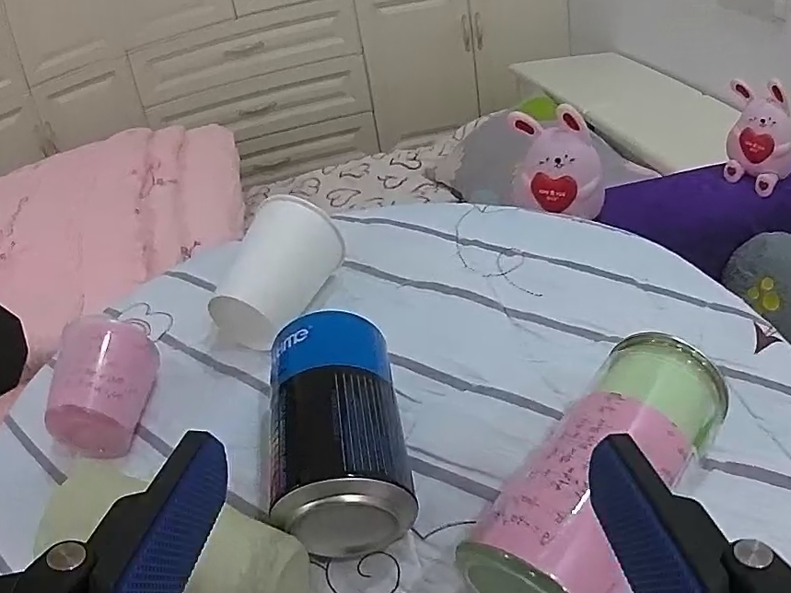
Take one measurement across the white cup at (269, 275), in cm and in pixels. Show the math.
Actual size ≈ 10.5 cm
Endpoints: (223, 335), (321, 209)
Size in the image = √((321 − 223)² + (335 − 209)²) = 160 px
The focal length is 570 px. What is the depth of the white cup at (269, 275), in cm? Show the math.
Distance from the camera = focal length × actual size / size in the image = 570 × 10.5 / 160 = 37.4 cm
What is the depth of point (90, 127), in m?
1.703
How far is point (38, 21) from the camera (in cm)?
144.5
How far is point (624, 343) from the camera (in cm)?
25.4
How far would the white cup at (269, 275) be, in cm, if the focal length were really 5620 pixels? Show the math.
Distance from the camera = focal length × actual size / size in the image = 5620 × 10.5 / 160 = 368.8 cm
